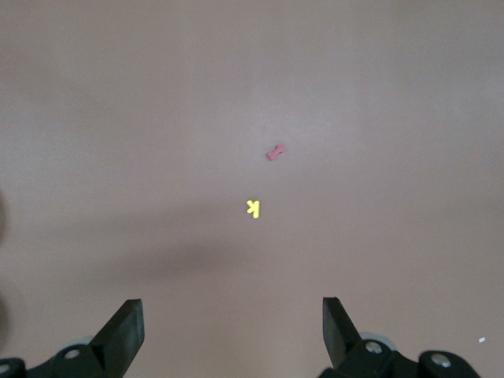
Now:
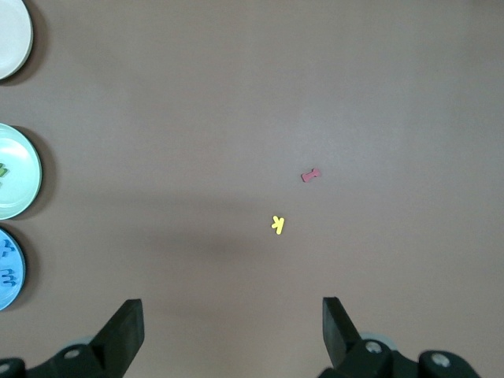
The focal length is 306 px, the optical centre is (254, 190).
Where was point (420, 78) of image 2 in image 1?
[361, 36]
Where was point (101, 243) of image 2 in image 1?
[72, 270]
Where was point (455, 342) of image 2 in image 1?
[441, 282]
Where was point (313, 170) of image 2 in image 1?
[276, 147]
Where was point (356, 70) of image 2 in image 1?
[298, 39]
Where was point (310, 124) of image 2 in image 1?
[265, 101]
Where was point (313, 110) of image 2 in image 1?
[264, 87]
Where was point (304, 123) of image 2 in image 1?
[258, 101]
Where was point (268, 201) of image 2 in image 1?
[238, 187]
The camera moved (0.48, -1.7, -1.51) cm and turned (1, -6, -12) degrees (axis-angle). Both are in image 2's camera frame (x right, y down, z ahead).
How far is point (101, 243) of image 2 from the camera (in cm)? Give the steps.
In image 1: (72, 270)
Lens distortion: small
With the camera's turn undone = (72, 270) rotated by (-1, 6, 12) degrees = (100, 237)
Shift in y = 237 − 243 = -6 px, too small to triangulate
Depth by eye ≈ 64.0 cm
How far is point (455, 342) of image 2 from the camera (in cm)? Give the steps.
In image 1: (441, 282)
Lens distortion: small
With the camera's turn undone = (441, 282) rotated by (-1, 6, 12) degrees = (463, 338)
Shift in x = 463 − 455 = 8 px, too small to triangulate
Depth by eye ≈ 59.9 cm
